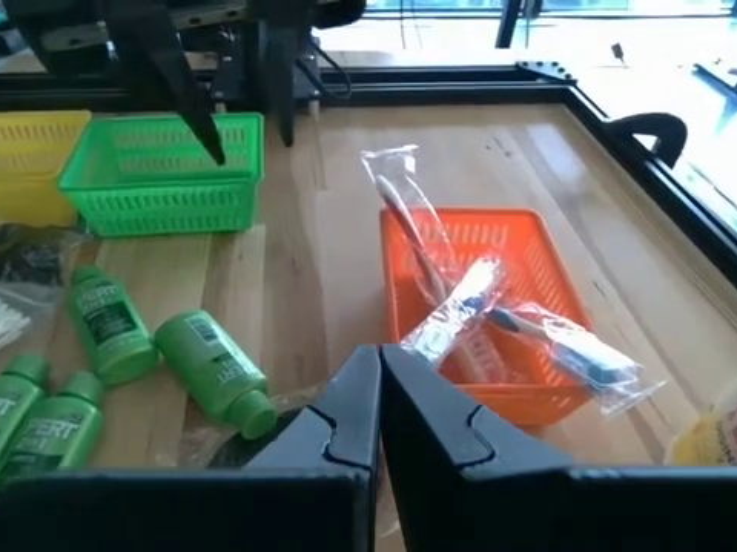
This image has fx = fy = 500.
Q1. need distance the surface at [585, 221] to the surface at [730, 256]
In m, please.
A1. 0.108 metres

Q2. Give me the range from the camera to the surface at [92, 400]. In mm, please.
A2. 269 millimetres

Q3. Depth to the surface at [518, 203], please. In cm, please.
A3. 46.3 centimetres

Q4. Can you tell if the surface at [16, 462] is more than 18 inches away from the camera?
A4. no

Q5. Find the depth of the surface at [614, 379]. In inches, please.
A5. 9.2 inches

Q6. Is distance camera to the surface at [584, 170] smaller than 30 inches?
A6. yes

